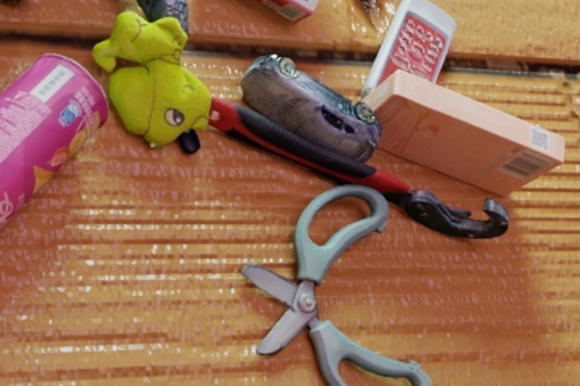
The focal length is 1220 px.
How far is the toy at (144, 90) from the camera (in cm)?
93.0
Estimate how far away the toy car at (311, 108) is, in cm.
97.3
